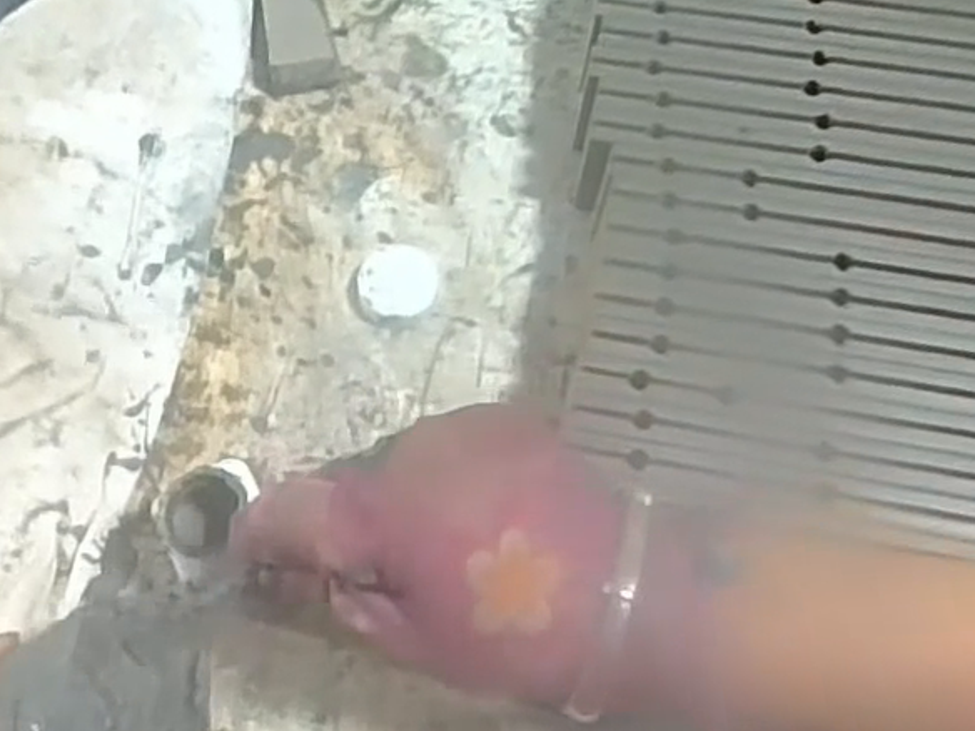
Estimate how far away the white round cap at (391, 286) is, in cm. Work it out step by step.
Edges: (353, 281), (440, 281)
Actual size ≈ 3.8 cm
Size in the image = 440 − 353 = 87 px
Focal length ≈ 1060 px
Depth = focal length × actual size ÷ size in the image = 1060 × 3.8 ÷ 87 = 46.3 cm
